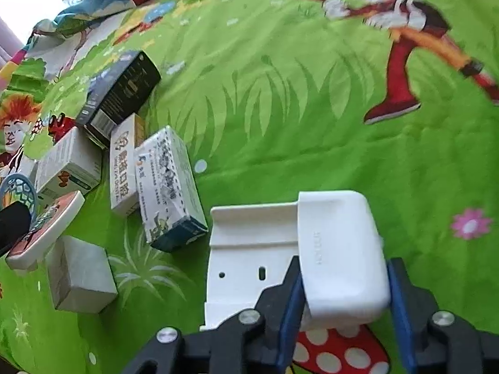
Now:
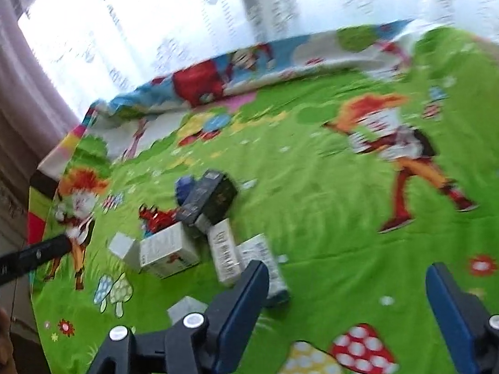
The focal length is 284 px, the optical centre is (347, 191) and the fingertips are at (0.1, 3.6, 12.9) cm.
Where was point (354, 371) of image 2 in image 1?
[310, 372]
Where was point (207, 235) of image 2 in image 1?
[110, 140]
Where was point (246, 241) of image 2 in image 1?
[148, 140]
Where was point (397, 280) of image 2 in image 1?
[394, 204]
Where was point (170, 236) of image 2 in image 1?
[62, 148]
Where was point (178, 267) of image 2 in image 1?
[76, 192]
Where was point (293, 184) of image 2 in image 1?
[235, 59]
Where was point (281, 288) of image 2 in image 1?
[182, 216]
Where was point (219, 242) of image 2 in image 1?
[119, 148]
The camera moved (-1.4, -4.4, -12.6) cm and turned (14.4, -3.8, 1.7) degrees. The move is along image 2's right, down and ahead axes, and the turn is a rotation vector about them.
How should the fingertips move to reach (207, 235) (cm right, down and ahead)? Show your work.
Match in image 1: (110, 140)
Lens distortion: too large to triangulate
Depth by eye: about 31.6 cm
Right of the camera: about -17.2 cm
Down from the camera: about 5.4 cm
From the fingertips = (right, down, depth) - fingertips = (-17.2, 5.4, 31.6) - (0.1, 3.6, 12.9) = (-17.3, 1.8, 18.7) cm
If I closed now, would that point be between the fingertips? no
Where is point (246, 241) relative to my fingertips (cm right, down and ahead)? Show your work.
Match in image 1: (148, 140)
Lens distortion: too large to triangulate
Depth by eye: about 28.9 cm
Right of the camera: about -10.9 cm
Down from the camera: about 5.5 cm
From the fingertips = (right, down, depth) - fingertips = (-10.9, 5.5, 28.9) - (0.1, 3.6, 12.9) = (-11.0, 1.9, 16.0) cm
If I closed now, would that point be between the fingertips? no
